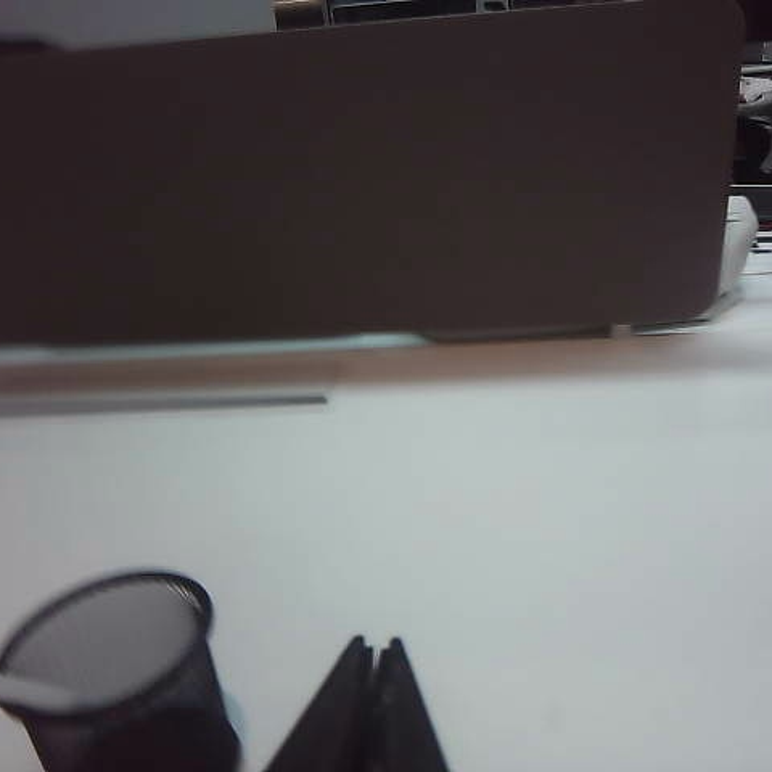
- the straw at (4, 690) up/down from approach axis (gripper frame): 18.7 cm down
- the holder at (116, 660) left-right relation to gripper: Left
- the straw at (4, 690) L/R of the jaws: Left
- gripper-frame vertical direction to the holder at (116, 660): Down
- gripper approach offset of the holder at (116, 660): 15.6 cm
